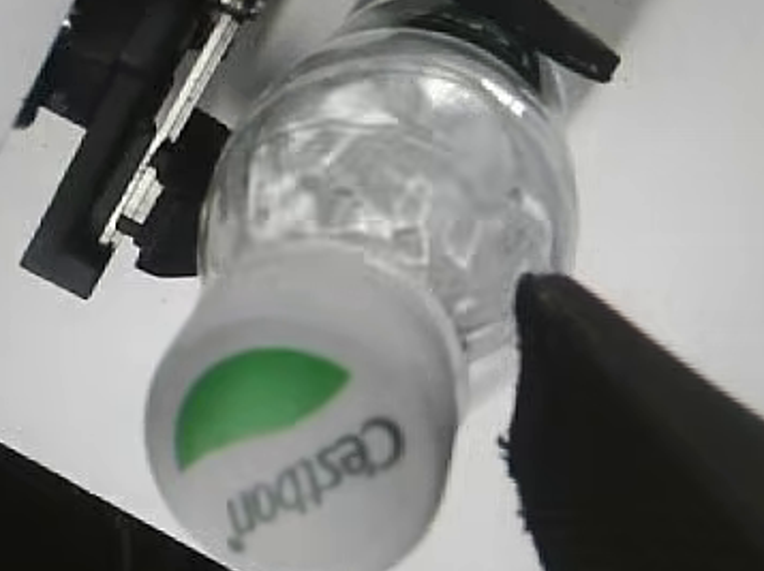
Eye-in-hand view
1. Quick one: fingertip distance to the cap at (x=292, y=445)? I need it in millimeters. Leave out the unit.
23
